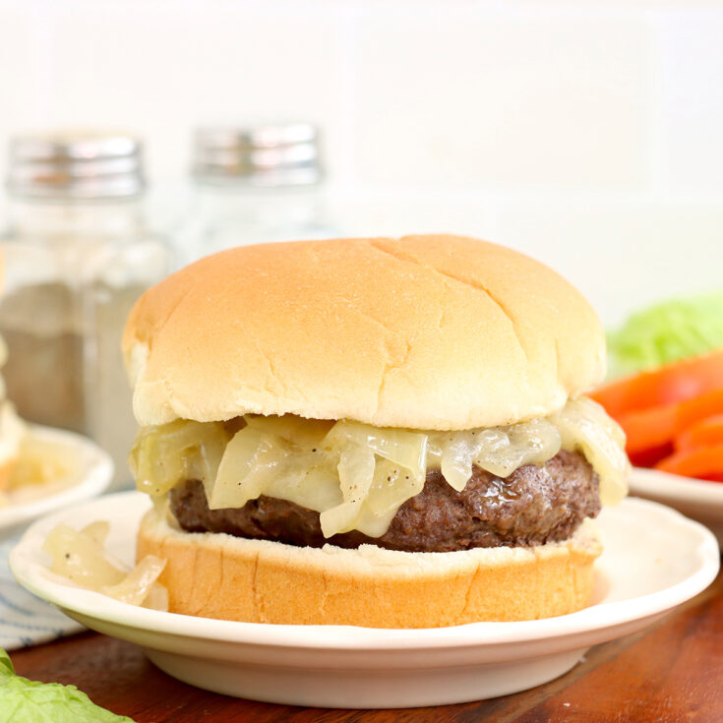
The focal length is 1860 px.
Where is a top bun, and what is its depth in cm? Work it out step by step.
Pixel: (363, 333)
Edge pixels: (123, 341), (603, 333)
Size in pixels = √((603 - 123)² + (341 - 333)²) = 480 px
Physical size ≈ 10.2 cm
Depth = focal length × physical size / size in pixels = 1860 × 10.2 / 480 = 39.5 cm
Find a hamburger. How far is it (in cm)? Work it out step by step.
Pixel: (371, 432)
Edge pixels: (135, 412), (623, 451)
Size in pixels = √((623 - 135)² + (451 - 412)²) = 490 px
Physical size ≈ 10.4 cm
Depth = focal length × physical size / size in pixels = 1860 × 10.4 / 490 = 39.5 cm
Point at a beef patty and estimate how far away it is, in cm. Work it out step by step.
Pixel: (424, 512)
Edge pixels: (182, 524), (598, 501)
Size in pixels = √((598 - 182)² + (524 - 501)²) = 417 px
Physical size ≈ 8.9 cm
Depth = focal length × physical size / size in pixels = 1860 × 8.9 / 417 = 39.7 cm
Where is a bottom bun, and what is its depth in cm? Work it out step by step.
Pixel: (365, 580)
Edge pixels: (137, 557), (589, 588)
Size in pixels = √((589 - 137)² + (588 - 557)²) = 453 px
Physical size ≈ 9.6 cm
Depth = focal length × physical size / size in pixels = 1860 × 9.6 / 453 = 39.4 cm
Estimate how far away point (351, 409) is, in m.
0.381
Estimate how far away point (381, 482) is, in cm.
38.7
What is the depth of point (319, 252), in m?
0.414
